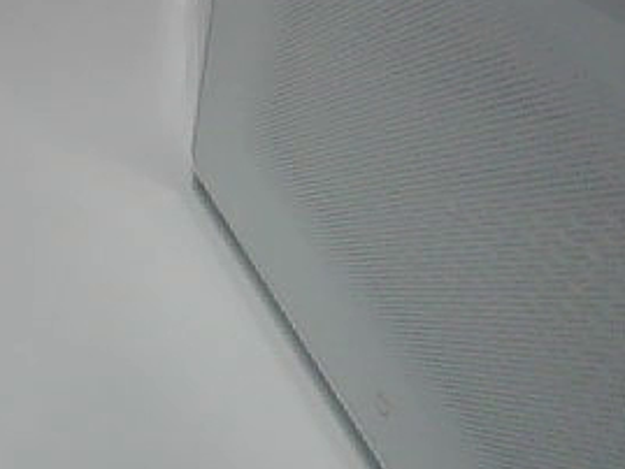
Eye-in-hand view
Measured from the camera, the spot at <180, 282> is 48.7 centimetres away.
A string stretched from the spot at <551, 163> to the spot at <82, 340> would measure 22.3 centimetres.
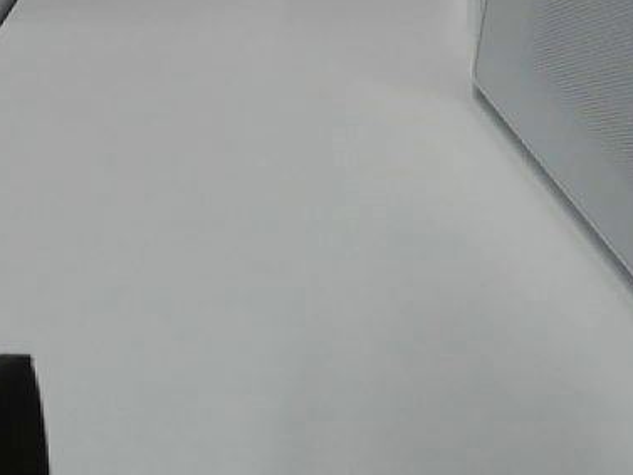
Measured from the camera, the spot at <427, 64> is 55.2 centimetres away.
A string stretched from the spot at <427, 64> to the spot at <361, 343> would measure 22.5 centimetres.
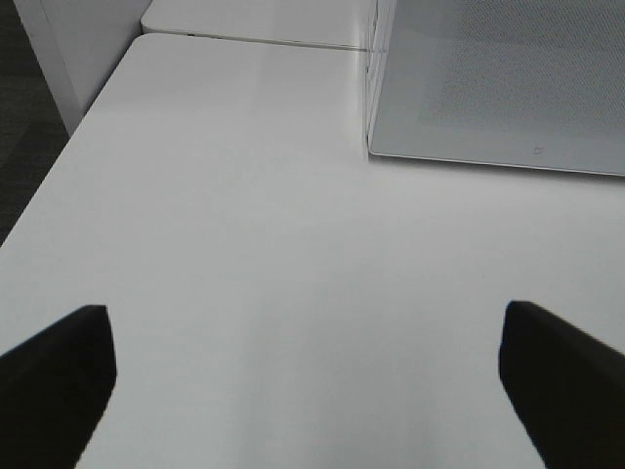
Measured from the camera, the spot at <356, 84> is 63.4 centimetres away.
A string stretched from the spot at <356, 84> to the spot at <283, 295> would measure 33.7 centimetres.
